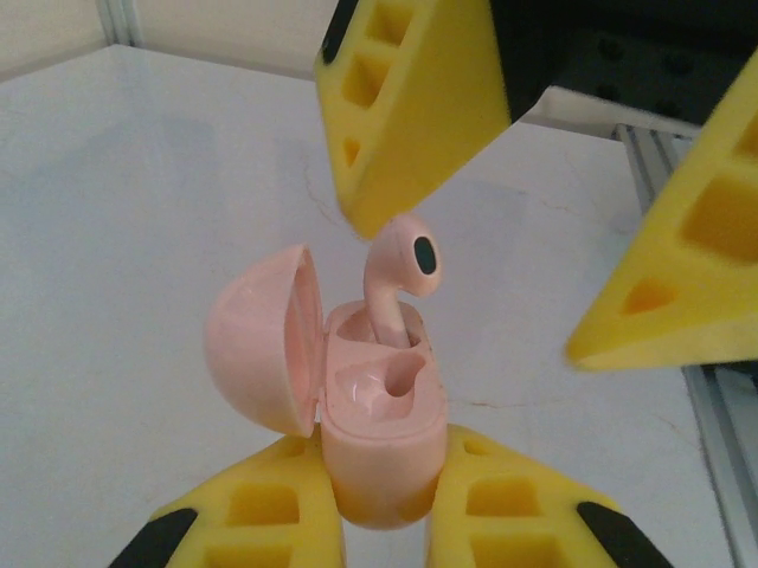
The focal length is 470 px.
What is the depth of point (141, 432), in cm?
22.6
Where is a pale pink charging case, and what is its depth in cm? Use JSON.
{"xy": [282, 366], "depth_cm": 6.4}
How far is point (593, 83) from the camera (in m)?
0.12
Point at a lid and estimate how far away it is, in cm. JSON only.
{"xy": [264, 334], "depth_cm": 6.6}
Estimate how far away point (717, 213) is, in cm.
6.1
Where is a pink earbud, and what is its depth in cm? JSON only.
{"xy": [404, 263], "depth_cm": 7.9}
